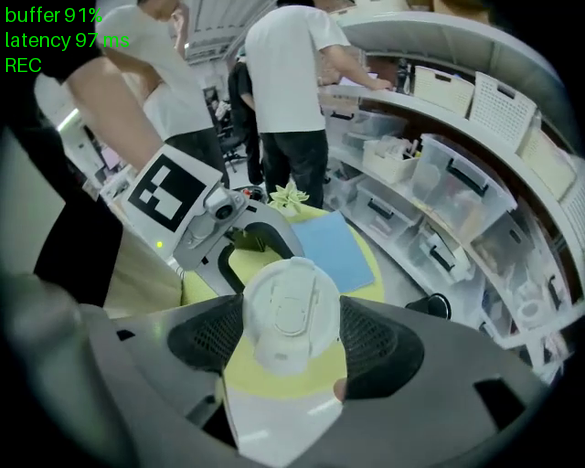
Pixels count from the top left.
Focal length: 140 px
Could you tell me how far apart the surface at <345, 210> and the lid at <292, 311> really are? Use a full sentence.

Taking depth into account, the surface at <345, 210> and the lid at <292, 311> are 1110 millimetres apart.

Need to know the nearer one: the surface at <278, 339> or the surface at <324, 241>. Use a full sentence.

Between the surface at <278, 339> and the surface at <324, 241>, the one closer to the camera is the surface at <278, 339>.

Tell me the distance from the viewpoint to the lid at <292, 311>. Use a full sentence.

The lid at <292, 311> lies at roughly 89 millimetres from the camera.

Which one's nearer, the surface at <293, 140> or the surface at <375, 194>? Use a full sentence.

Out of the surface at <293, 140> and the surface at <375, 194>, closest to the camera is the surface at <293, 140>.

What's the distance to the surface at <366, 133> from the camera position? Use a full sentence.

The camera sees the surface at <366, 133> at a depth of 702 millimetres.

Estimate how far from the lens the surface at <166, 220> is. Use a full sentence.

The camera is separated from the surface at <166, 220> by 93 millimetres.

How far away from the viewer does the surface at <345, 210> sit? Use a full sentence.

The surface at <345, 210> lies at roughly 1084 millimetres from the camera.

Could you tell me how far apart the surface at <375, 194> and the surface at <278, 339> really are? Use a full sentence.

The segment joining the surface at <375, 194> and the surface at <278, 339> has a length of 907 millimetres.

